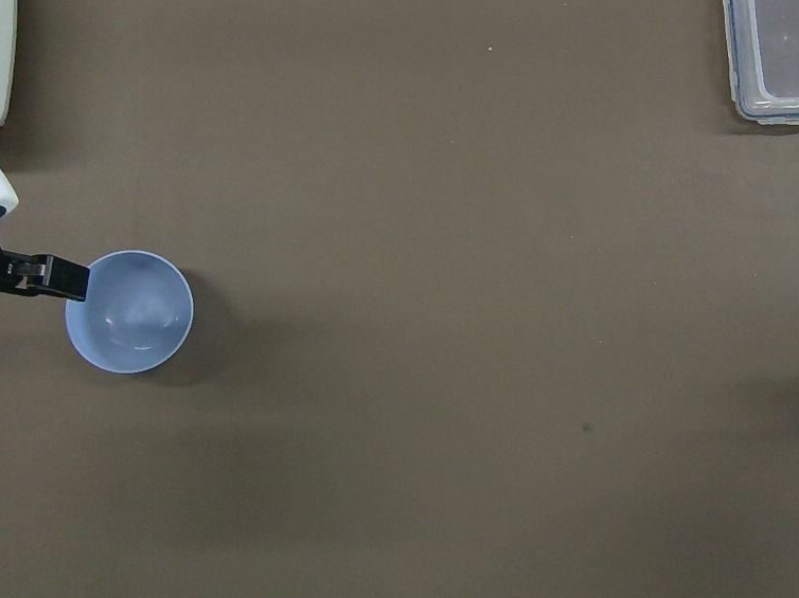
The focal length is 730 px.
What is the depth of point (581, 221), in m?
0.859
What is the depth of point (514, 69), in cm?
88.2
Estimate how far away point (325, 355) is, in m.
0.843
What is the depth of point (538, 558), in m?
0.816
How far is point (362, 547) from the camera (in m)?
0.817
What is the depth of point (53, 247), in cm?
85.4
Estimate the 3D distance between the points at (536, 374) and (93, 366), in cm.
50.9
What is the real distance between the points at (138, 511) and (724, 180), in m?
0.781
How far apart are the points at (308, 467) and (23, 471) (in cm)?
32.1
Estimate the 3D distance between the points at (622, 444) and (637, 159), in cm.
33.6
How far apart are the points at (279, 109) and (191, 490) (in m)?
0.455
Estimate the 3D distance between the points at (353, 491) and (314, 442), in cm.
7.1
